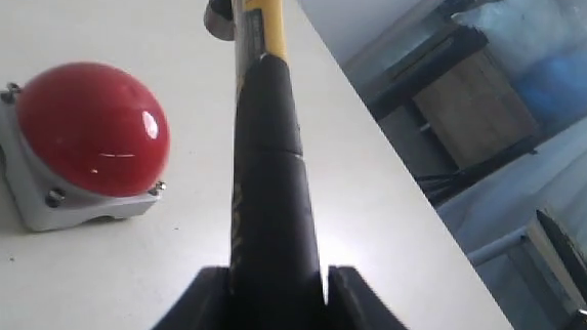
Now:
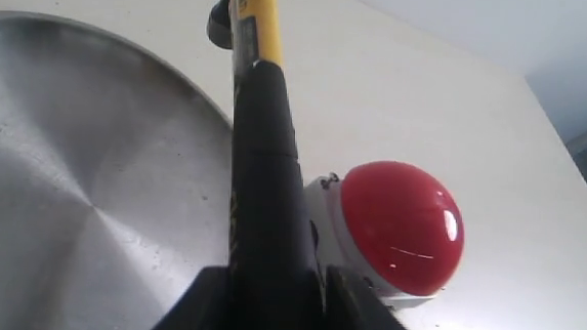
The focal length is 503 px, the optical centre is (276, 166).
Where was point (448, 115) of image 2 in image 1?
[204, 31]
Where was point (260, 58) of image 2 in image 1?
moved
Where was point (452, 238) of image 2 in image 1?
[153, 135]
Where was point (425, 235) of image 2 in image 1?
[120, 134]
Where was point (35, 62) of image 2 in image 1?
out of view
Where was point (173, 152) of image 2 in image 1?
out of view
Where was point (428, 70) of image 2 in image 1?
out of view
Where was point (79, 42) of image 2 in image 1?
out of view
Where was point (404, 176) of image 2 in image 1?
[94, 78]
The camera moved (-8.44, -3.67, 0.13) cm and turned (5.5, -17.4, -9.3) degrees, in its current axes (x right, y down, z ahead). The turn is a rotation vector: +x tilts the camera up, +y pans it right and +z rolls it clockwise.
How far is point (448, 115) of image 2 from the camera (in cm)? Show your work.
In image 1: (204, 31)
Lens distortion: small
Without the rotation = (204, 31) rotated by (-5.5, 17.4, 9.3) degrees = (376, 84)
Shift in x = 376 − 448 = -72 px
Pixels from centre = 376 − 276 = 100 px
Depth = (focal length × move right − pixels from centre × move ahead) ÷ shift = (503 × (-8.44) − 100 × 0.13) ÷ (-72) = (-4245.32 − 13) ÷ (-72) = -4258.32 ÷ (-72) = 59.1 cm
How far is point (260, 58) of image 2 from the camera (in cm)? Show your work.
In image 1: it moved, so can't triangulate
Depth by eye ≈ 15.2 cm
